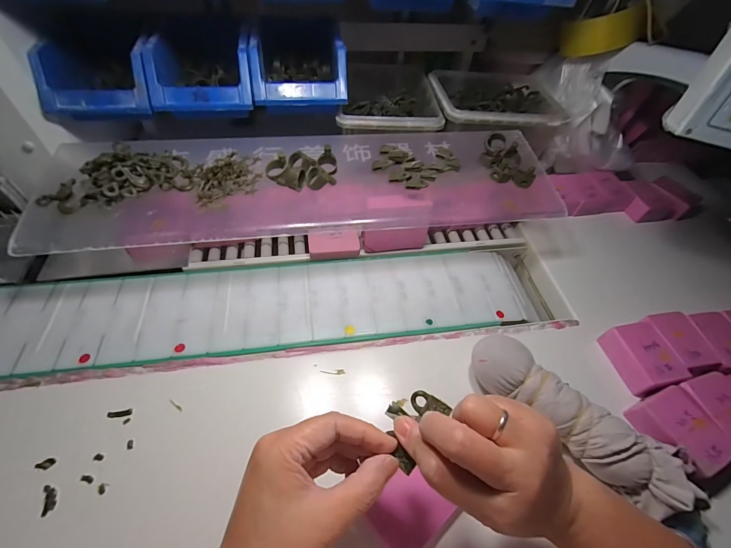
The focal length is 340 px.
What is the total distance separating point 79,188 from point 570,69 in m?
0.704

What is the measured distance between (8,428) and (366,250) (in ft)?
1.376

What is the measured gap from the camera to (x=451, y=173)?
445mm

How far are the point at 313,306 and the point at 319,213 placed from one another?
14.9 centimetres

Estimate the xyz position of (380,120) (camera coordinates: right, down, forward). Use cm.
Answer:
(2.2, -22.4, 48.8)

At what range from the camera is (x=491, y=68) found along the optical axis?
65.8 cm

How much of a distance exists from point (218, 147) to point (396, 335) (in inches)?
13.25

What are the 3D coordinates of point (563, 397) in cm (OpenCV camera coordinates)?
(18.9, 11.8, 32.0)

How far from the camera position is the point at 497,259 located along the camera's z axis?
0.492 metres

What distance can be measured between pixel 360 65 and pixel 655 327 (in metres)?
0.582

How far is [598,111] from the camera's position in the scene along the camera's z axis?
0.541 m

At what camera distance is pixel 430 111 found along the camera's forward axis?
0.542 metres

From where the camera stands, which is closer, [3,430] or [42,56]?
[3,430]

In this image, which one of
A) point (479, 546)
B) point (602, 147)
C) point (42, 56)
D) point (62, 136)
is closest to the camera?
point (479, 546)

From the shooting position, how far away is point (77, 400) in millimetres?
337

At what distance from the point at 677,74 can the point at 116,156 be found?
27.57 inches

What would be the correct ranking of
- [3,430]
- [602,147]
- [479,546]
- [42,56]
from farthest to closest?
1. [602,147]
2. [42,56]
3. [3,430]
4. [479,546]

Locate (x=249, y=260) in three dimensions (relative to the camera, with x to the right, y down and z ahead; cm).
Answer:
(-16.1, -1.9, 46.5)

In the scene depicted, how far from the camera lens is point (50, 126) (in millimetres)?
428

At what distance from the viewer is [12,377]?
0.345 meters

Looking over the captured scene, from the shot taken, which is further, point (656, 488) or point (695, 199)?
point (695, 199)

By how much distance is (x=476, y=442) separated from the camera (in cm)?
18.0

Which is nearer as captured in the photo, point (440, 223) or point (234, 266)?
point (234, 266)
